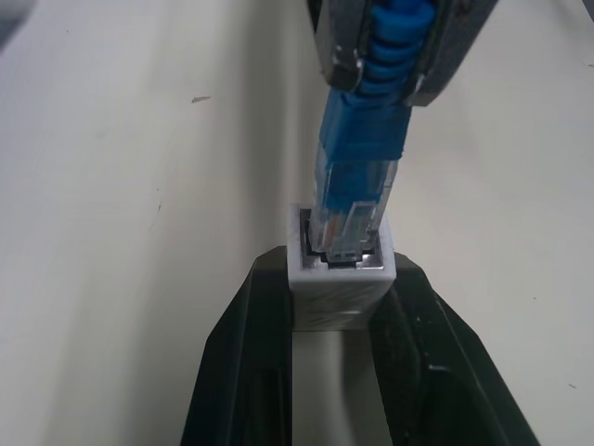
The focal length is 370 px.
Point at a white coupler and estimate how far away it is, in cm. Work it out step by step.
Location: (342, 278)
Edge pixels: (288, 267), (395, 267)
Apparent span = 395 − 288 = 107 px
Real span ≈ 2.1 cm
Depth = focal length × real span / apparent span = 370 × 2.1 / 107 = 7.3 cm
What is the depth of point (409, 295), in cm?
7.0
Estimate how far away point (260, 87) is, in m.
0.132
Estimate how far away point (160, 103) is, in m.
0.127
